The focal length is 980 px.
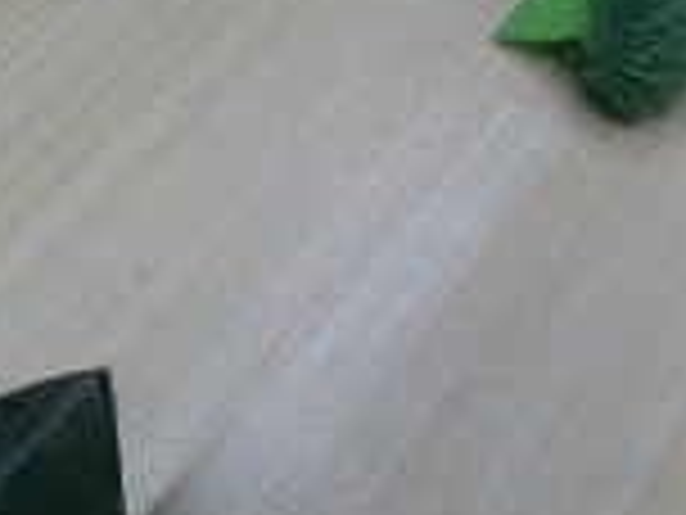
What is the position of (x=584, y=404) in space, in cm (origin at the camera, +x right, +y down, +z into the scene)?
(2.8, 1.7, 10.9)

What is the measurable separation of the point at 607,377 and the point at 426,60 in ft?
0.18

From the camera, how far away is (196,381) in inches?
4.50

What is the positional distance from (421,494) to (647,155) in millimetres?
56

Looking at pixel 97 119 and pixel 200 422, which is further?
pixel 97 119

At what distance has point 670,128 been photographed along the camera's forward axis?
131 mm

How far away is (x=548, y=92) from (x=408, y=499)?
6.2 centimetres

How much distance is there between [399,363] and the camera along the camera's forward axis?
0.373 feet

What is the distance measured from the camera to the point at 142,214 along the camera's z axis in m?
0.13

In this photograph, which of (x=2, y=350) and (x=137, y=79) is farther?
(x=137, y=79)

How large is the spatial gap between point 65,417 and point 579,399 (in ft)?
0.19

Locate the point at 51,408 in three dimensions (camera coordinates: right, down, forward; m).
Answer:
(-0.023, 0.012, 0.080)

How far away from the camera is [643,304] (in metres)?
0.12

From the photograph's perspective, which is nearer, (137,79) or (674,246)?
(674,246)

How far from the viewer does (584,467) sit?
4.13 inches

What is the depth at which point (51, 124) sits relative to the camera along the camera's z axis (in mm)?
138

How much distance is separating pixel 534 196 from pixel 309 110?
0.108 feet

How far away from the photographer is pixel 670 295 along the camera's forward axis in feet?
0.38

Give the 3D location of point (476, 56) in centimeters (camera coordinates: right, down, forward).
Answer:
(1.9, -2.8, 14.0)

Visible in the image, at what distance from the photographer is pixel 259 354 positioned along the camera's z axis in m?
0.12

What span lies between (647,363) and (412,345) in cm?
2.8
